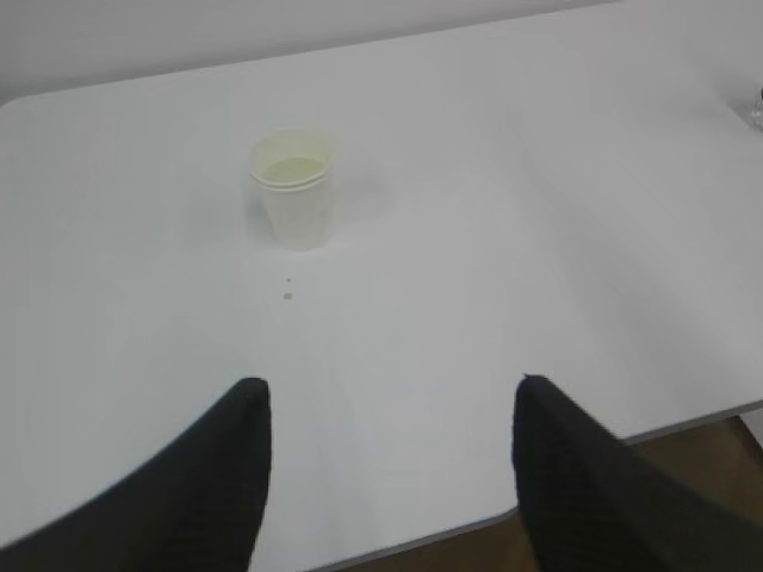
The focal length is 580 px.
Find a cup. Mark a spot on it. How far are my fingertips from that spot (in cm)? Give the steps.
Where the fingertips would meet: pixel (392, 421), depth: about 12.0 cm
Cup: pixel (292, 160), depth: about 51.7 cm
Ahead = object depth - fingertip depth = 51.7 - 12.0 = 39.7 cm
Right of the fingertips: about -8.1 cm
Down from the fingertips: about -12.6 cm
Total distance = sqrt(ahead^2 + right^2 + down^2) = sqrt(39.7^2 + (-8.1)^2 + (-12.6)^2) = 42.4 cm
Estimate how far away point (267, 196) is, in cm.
47.1
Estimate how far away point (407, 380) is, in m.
0.431
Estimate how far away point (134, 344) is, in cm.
46.4
